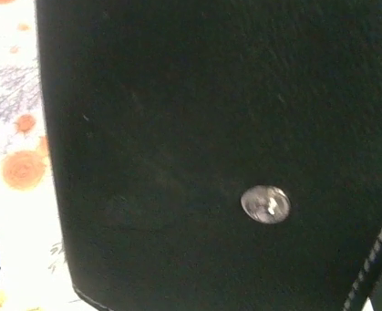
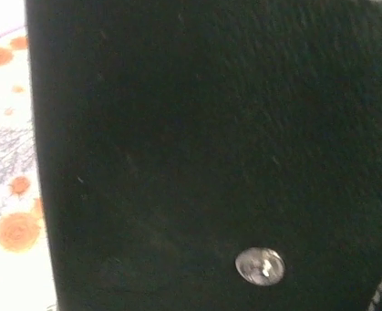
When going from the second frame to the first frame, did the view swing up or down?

Down

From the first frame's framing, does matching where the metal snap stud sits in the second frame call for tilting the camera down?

No

